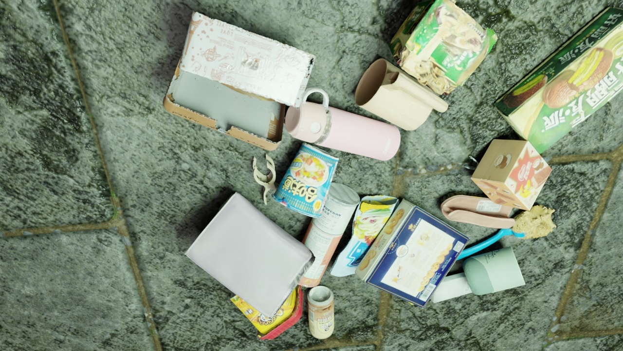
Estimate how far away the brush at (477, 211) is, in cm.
89.0
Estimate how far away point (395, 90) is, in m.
0.673
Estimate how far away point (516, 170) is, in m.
0.789
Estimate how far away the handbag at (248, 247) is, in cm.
82.4
